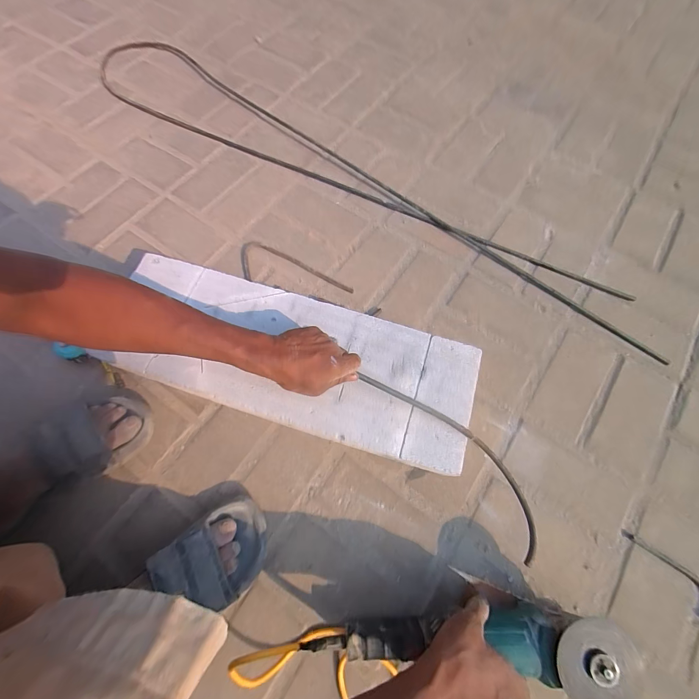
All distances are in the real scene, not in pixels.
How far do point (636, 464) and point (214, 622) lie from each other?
61.0 cm

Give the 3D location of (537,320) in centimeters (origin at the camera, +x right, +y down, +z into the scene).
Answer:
(35.1, -5.3, 58.6)

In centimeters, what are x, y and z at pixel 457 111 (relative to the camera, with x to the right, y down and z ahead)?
(26.3, -57.8, 76.4)

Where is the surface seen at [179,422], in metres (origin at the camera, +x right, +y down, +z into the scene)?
(-0.285, 0.122, 0.528)

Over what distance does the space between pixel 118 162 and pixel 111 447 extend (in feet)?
2.199

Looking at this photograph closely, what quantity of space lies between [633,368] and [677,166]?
0.505 m

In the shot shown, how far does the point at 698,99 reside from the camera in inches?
29.07

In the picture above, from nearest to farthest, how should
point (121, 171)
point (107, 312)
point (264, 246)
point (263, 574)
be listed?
1. point (107, 312)
2. point (263, 574)
3. point (264, 246)
4. point (121, 171)

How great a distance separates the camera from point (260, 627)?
1.410ft

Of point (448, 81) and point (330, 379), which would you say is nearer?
point (330, 379)

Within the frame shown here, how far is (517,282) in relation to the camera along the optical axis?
61.1 cm

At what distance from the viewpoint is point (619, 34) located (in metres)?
0.825

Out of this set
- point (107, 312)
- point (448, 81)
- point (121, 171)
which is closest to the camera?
point (107, 312)

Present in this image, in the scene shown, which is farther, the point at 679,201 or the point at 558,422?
the point at 679,201

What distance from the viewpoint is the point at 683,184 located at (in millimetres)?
666

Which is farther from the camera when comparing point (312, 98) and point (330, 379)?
point (312, 98)

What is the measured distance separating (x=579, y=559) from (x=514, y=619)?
0.152 m

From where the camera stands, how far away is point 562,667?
349mm

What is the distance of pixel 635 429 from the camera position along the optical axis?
0.510m

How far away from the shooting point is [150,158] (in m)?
0.739

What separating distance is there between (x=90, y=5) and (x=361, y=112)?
2.911 ft

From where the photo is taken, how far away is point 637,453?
0.493m

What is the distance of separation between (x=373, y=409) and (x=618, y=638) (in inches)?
14.72
